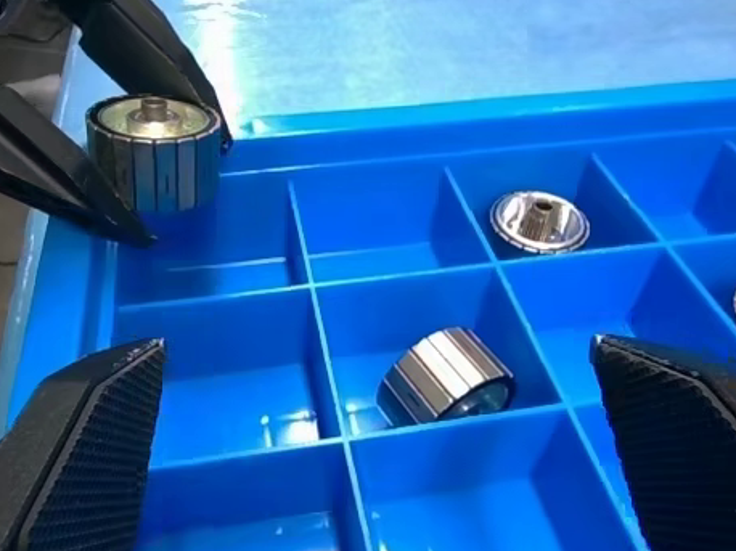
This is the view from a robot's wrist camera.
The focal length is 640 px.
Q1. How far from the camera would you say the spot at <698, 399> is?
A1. 0.081 meters

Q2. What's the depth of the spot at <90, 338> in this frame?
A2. 0.149 meters

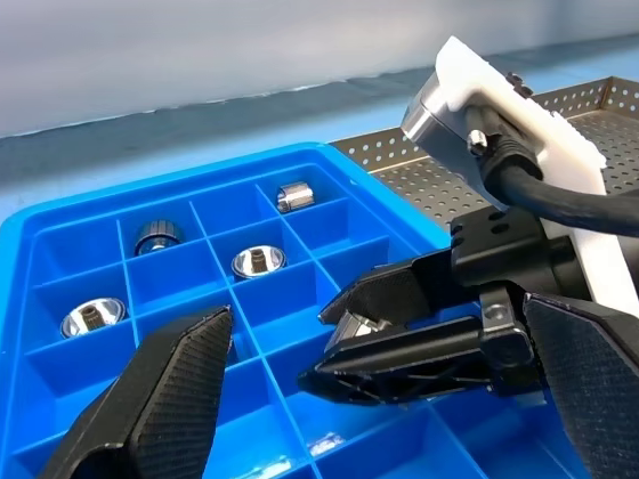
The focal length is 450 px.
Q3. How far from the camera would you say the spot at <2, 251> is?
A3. 0.258 meters

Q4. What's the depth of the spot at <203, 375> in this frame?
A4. 0.087 meters

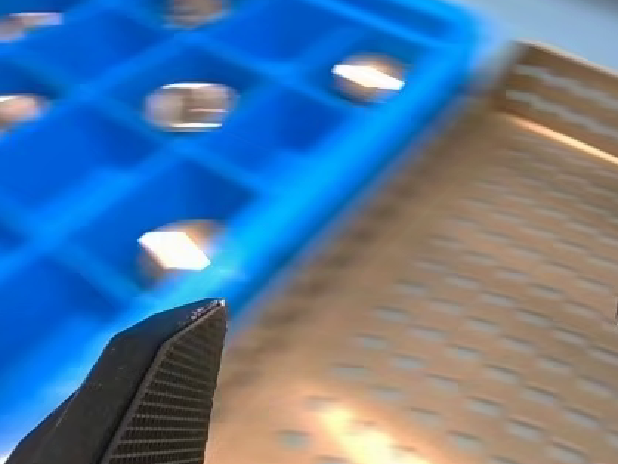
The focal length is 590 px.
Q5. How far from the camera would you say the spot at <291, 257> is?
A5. 0.205 meters

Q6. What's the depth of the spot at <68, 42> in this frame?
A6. 0.277 meters

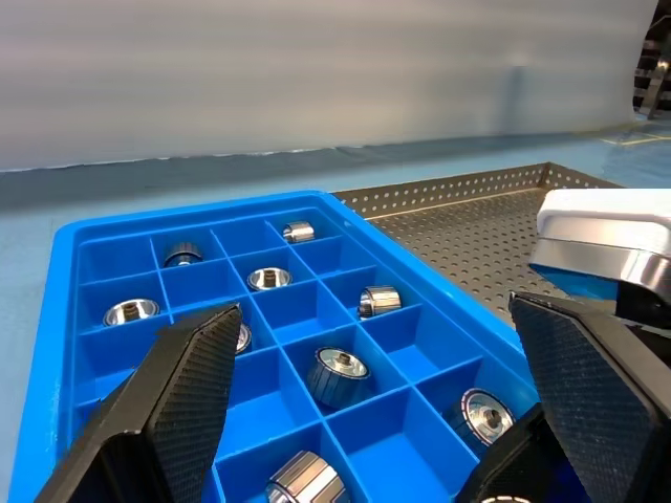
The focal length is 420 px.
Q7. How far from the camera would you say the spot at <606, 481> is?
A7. 0.070 meters

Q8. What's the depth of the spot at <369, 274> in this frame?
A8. 0.317 meters

